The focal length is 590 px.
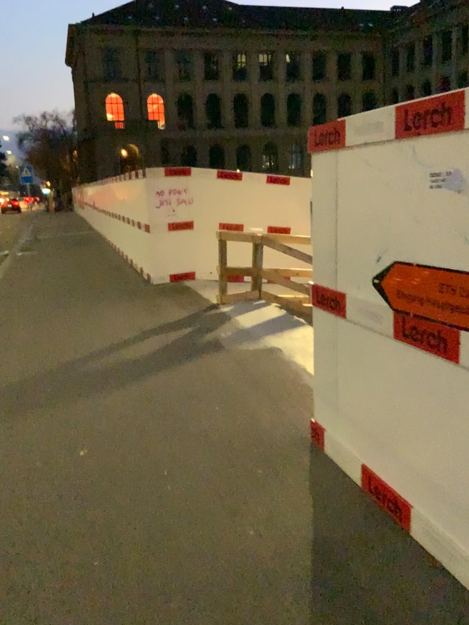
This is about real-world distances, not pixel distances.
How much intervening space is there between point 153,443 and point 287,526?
1.36m

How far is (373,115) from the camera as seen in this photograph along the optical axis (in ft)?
9.55

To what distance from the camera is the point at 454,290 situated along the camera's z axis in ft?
8.10

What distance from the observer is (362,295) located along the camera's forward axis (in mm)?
3290

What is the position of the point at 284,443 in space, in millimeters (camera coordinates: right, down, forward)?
(343, 895, 4096)

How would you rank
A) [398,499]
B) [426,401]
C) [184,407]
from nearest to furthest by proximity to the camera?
1. [426,401]
2. [398,499]
3. [184,407]

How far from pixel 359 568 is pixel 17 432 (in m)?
2.88

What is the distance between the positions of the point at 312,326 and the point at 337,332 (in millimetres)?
270

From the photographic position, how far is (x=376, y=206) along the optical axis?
3.04 metres

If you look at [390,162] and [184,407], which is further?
[184,407]

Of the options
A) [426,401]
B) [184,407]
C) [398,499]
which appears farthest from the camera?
[184,407]

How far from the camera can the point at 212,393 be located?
500 cm

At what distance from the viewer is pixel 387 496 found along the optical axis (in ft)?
10.5

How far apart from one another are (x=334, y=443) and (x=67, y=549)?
65.5 inches

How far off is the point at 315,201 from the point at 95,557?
230cm

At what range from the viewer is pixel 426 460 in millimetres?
2837

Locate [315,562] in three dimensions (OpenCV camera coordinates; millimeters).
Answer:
(378, 1172, 2821)

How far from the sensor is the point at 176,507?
3371 mm

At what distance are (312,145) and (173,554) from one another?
2.35 m

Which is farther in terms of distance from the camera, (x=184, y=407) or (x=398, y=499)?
(x=184, y=407)

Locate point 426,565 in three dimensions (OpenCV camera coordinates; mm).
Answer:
(875, 1153, 2744)

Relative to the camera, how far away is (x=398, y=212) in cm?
284
